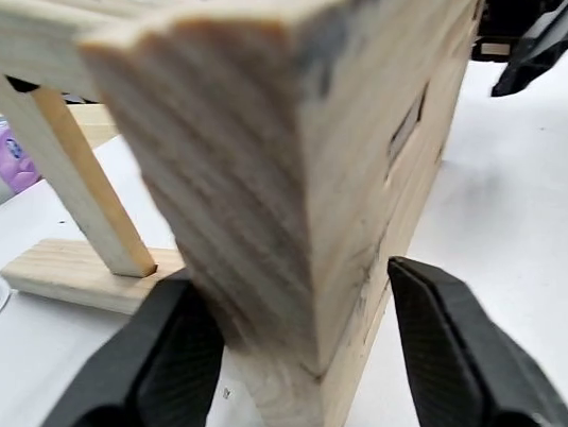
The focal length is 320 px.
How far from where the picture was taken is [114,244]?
0.522ft

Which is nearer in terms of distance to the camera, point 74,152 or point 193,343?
point 193,343

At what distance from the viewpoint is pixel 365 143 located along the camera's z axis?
6.3cm

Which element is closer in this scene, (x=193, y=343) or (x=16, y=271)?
(x=193, y=343)

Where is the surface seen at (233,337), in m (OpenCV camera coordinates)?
(-0.013, 0.031, 0.079)

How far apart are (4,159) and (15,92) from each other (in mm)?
345

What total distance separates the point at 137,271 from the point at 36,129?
3.19 inches

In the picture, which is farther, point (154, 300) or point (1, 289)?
point (1, 289)

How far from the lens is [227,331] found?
7.9cm

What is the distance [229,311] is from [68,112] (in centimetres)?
9.7

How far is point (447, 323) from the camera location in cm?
5.9

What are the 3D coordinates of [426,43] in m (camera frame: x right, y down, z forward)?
(0.038, -0.046, 0.087)

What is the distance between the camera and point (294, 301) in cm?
5.9

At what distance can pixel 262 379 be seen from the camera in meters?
0.086

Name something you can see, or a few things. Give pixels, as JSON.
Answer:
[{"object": "slotted seat board", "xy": [305, 147]}]

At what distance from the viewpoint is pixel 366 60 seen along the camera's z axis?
5.3cm

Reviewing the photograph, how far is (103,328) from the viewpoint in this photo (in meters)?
0.195

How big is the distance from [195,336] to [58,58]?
2.67 inches
